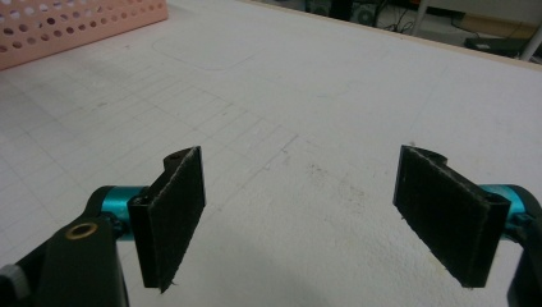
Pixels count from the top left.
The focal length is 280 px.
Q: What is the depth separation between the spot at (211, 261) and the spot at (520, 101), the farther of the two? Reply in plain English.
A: The distance from the camera to the spot at (520, 101) exceeds that to the spot at (211, 261) by 11.3 centimetres.
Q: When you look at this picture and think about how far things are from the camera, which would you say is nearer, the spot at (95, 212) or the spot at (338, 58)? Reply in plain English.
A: For the spot at (95, 212) versus the spot at (338, 58), closer to the camera is the spot at (95, 212).
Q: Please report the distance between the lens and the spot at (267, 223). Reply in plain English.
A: The camera sees the spot at (267, 223) at a depth of 17.8 centimetres.
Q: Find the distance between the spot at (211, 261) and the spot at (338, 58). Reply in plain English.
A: Straight-line distance, the spot at (211, 261) to the spot at (338, 58): 28.4 centimetres.
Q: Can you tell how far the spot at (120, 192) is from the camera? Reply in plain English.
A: Looking through the camera, the spot at (120, 192) is about 7.6 centimetres away.
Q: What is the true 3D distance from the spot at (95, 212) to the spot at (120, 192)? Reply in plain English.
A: The distance of the spot at (95, 212) from the spot at (120, 192) is about 0.8 centimetres.
